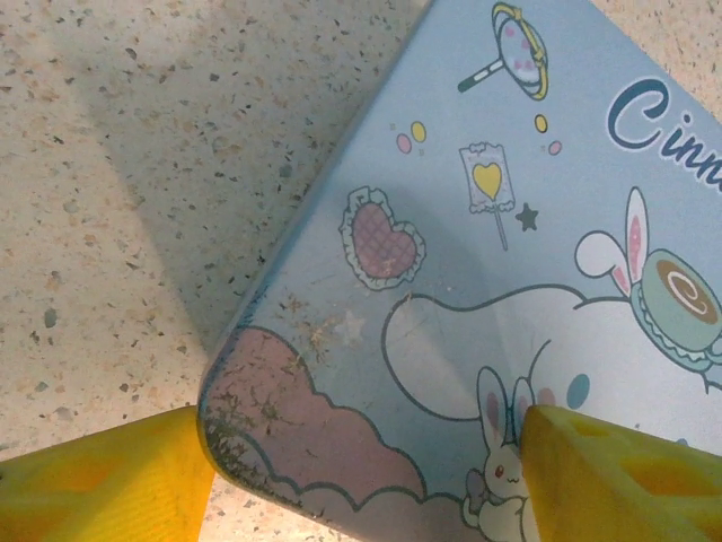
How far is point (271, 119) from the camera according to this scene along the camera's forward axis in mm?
153

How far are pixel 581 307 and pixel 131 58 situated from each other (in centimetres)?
15.1

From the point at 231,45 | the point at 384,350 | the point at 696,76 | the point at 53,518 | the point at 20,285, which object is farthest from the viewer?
the point at 696,76

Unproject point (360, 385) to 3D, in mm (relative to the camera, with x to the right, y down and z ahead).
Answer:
(0, 22, 83)

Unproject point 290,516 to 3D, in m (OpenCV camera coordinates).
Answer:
(-0.024, 0.083, 0.147)

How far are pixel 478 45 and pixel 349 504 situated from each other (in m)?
0.099

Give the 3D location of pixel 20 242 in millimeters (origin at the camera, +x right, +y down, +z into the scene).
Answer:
(-100, -8, 127)

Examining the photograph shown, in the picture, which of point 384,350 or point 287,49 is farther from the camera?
point 287,49

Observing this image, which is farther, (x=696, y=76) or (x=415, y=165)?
(x=696, y=76)

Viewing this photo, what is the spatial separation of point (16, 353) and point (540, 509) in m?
0.142

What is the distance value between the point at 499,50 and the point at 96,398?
145 millimetres

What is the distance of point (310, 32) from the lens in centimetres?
16.0

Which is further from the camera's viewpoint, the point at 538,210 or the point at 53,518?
the point at 538,210

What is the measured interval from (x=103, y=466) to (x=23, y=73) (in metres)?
0.123

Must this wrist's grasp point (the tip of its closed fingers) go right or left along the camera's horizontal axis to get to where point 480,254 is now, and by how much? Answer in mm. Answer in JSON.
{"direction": "right", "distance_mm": 24}

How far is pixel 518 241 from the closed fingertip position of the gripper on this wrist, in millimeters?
53

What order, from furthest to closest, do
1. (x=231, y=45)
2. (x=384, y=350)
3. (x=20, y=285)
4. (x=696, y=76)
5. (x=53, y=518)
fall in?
1. (x=696, y=76)
2. (x=231, y=45)
3. (x=20, y=285)
4. (x=384, y=350)
5. (x=53, y=518)

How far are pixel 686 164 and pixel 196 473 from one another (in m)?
0.135

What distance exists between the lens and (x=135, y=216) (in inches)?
5.42

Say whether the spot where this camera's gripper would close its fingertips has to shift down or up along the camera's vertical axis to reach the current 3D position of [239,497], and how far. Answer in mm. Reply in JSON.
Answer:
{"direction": "down", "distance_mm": 40}

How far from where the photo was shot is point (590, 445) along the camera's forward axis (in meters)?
0.072

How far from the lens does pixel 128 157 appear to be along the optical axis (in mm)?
138

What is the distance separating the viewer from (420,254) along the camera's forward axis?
0.089 metres

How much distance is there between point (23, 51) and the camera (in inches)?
5.14

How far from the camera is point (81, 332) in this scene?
131 millimetres

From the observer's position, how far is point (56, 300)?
0.425ft

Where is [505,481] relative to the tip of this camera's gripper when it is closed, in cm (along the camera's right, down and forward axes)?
(3.0, 1.1, 0.0)
